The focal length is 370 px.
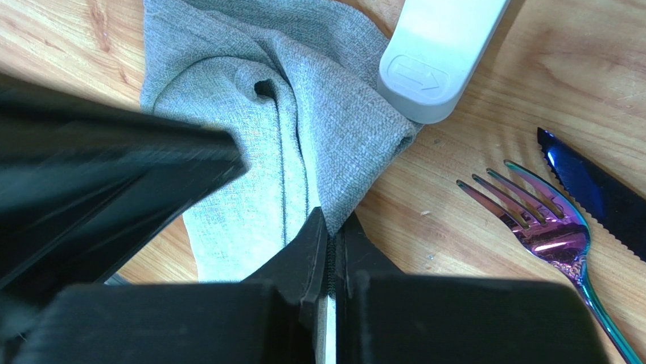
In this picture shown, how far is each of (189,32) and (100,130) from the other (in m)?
0.070

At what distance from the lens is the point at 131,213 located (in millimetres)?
124

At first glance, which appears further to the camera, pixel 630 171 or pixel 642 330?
pixel 642 330

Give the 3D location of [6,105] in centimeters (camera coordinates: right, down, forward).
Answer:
(-8.3, -2.0, 9.7)

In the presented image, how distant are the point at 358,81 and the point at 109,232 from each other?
9.8 centimetres

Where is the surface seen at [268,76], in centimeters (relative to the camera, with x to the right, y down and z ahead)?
(-2.1, -4.2, 14.4)

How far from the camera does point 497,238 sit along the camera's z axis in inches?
6.48

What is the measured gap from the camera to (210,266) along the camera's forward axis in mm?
240

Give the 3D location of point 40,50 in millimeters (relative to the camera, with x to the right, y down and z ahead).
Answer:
(-207, -96, 268)

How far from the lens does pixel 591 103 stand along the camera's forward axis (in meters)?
0.122

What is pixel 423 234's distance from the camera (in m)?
0.184

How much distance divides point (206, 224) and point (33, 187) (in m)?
0.124

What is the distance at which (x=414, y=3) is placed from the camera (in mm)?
116

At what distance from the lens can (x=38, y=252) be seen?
106mm

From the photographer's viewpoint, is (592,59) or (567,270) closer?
(592,59)

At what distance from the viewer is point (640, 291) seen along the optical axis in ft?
0.476

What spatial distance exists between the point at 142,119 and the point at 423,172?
4.57 inches

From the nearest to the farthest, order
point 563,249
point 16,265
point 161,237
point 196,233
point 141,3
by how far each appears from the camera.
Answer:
point 16,265 → point 563,249 → point 141,3 → point 196,233 → point 161,237

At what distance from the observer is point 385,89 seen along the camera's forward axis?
0.125 metres

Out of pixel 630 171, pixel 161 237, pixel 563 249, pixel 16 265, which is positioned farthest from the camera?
pixel 161 237

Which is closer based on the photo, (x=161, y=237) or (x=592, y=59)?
(x=592, y=59)

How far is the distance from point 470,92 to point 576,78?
0.035 m

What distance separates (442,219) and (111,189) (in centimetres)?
13.7
